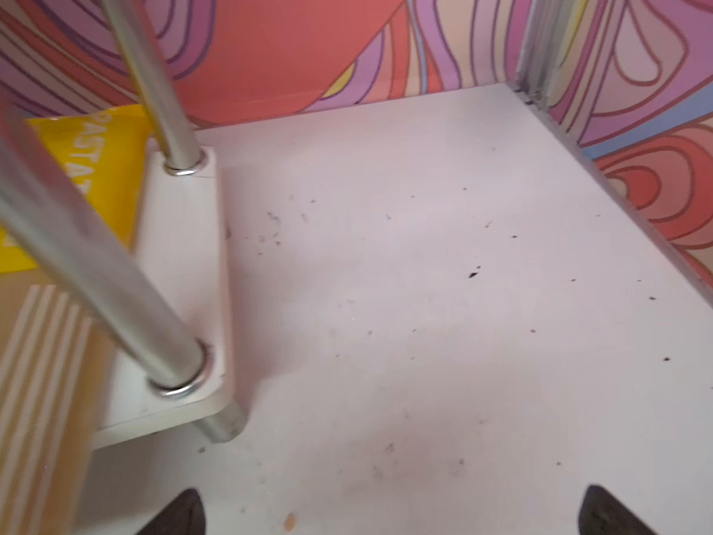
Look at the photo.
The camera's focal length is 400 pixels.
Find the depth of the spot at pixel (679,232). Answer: 14.2 in
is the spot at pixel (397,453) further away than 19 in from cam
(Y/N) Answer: N
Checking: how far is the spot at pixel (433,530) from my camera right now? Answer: 7.9 in
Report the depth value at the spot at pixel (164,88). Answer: 10.1 in
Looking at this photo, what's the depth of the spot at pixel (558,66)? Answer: 19.1 in
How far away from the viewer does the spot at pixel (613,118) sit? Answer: 16.4 in
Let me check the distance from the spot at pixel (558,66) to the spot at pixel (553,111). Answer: 2.0 in
